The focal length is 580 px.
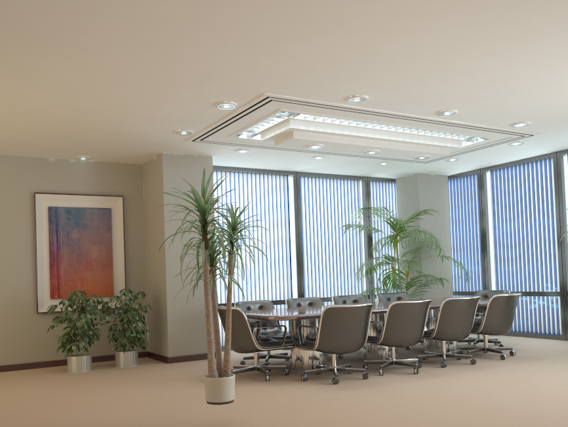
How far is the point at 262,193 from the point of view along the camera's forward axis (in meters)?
10.1

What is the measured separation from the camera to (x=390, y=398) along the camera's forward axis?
17.5ft

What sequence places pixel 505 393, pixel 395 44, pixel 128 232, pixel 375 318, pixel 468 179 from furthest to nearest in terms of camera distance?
pixel 468 179, pixel 128 232, pixel 375 318, pixel 505 393, pixel 395 44

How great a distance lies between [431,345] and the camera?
8250 millimetres

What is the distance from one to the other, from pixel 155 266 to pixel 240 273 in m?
1.63

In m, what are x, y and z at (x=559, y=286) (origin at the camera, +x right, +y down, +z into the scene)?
(4.50, 1.20, 9.51)

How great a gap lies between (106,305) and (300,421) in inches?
176

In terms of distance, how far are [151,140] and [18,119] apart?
1.72m

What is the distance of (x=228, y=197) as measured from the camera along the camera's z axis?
9.77 metres

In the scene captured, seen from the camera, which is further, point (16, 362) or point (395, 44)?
point (16, 362)

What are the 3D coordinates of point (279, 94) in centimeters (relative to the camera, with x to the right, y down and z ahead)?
(-5, -121, 604)

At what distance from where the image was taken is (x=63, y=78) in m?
5.32

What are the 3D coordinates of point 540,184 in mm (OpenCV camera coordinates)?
(4343, -483, 9976)

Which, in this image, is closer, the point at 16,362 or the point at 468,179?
the point at 16,362

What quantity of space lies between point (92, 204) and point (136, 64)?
417cm

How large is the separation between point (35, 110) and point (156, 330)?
377 cm

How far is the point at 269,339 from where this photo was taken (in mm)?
7094

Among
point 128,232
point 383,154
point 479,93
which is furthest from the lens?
point 128,232

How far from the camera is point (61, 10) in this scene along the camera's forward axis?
13.3 feet

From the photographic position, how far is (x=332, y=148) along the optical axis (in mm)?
7822

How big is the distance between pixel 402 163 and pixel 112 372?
5822mm

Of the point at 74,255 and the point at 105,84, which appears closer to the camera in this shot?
the point at 105,84

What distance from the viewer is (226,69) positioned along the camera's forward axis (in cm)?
529
